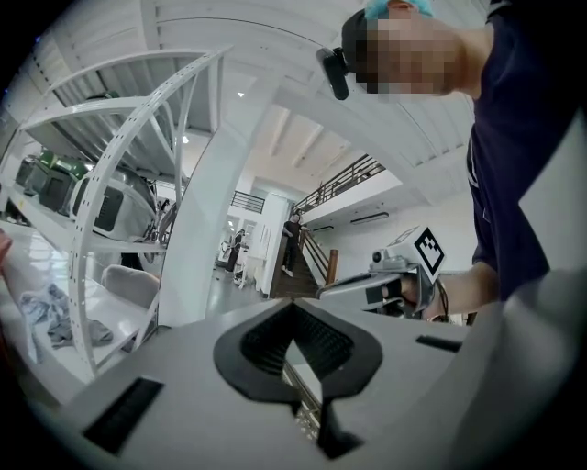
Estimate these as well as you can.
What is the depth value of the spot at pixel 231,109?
I'd estimate 72.5 cm.

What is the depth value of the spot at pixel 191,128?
I'd estimate 72.7 cm.

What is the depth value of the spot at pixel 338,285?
I'd estimate 19.3 cm.

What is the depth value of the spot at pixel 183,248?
I'd estimate 56.3 cm.

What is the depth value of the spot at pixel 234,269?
I'd estimate 414.9 cm.

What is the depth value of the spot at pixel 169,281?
I'd estimate 51.4 cm.

